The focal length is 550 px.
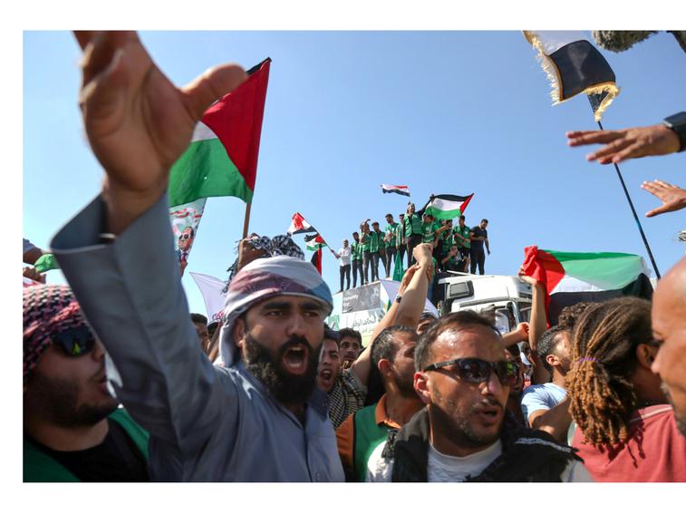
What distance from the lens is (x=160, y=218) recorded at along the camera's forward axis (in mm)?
1320

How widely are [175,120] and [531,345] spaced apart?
4034 mm

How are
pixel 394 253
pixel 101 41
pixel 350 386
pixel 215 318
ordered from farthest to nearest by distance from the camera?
1. pixel 394 253
2. pixel 215 318
3. pixel 350 386
4. pixel 101 41

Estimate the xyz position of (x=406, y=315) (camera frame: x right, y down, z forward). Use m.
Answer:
(0.47, 0.42, 3.99)

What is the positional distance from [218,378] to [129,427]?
0.65 m

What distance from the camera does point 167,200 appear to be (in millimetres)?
1368

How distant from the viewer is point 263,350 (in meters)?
2.06

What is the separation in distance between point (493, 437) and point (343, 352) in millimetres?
3638

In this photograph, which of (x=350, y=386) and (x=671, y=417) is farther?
(x=350, y=386)

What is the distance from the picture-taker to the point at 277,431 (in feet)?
6.26

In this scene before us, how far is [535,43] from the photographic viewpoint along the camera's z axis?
310 cm

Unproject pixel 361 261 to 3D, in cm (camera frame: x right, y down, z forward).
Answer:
(55, 12, 1648)

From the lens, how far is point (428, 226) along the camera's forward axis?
47.3 ft

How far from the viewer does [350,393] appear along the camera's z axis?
377 cm

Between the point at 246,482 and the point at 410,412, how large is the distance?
5.12ft

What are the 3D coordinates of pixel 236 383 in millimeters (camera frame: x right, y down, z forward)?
(-369, 437, 1916)

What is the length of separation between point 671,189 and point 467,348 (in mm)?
1181

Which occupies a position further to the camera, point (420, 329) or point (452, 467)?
point (420, 329)

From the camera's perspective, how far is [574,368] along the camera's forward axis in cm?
252

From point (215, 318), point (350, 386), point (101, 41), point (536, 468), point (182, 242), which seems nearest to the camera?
point (101, 41)

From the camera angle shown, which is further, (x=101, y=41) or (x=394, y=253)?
(x=394, y=253)

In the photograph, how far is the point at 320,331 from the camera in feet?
7.18

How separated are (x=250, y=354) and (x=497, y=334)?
111 centimetres
